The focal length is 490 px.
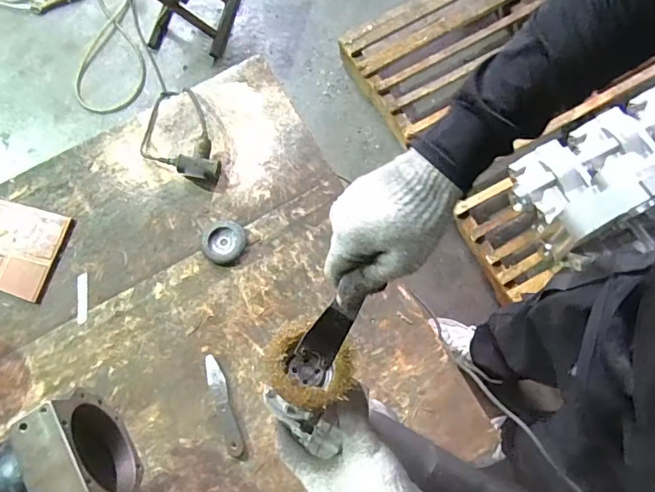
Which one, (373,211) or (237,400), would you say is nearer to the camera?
(373,211)

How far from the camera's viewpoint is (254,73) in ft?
3.679

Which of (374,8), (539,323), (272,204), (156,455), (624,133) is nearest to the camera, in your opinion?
(539,323)

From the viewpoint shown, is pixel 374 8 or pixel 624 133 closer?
pixel 624 133

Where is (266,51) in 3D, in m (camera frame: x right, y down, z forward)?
(-0.220, -0.702, 1.786)

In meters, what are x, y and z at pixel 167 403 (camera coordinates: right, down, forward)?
(-0.291, 0.286, 0.901)

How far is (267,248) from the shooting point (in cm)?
97.8

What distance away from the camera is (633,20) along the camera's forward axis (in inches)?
12.39

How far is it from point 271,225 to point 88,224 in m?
0.385

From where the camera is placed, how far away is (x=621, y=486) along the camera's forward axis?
521 mm

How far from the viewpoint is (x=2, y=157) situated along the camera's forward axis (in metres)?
1.693

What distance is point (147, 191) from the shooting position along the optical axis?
104.4cm

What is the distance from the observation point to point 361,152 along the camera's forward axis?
1.554m

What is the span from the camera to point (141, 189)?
1047mm

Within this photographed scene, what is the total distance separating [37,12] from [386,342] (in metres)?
1.920

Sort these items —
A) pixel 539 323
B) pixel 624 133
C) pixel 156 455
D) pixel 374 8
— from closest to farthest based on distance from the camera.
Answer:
1. pixel 539 323
2. pixel 156 455
3. pixel 624 133
4. pixel 374 8

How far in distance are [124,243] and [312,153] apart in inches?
16.81

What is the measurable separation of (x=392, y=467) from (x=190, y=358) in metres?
0.615

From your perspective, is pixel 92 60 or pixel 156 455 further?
pixel 92 60

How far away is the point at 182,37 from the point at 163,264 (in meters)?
1.188

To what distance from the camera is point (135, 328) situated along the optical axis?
3.117 feet

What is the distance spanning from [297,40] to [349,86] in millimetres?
296

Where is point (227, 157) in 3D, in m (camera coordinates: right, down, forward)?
(-0.213, -0.190, 1.056)
